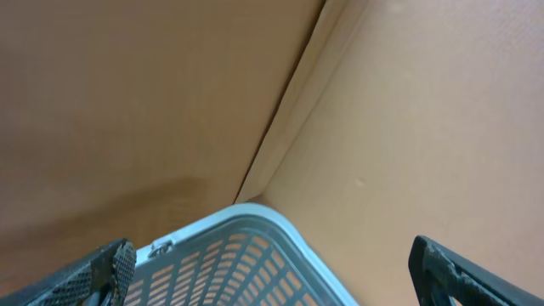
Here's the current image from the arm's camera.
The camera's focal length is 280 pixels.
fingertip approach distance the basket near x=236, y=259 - 0.24 m
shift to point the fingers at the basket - 0.06 m to the left, then 0.26 m down
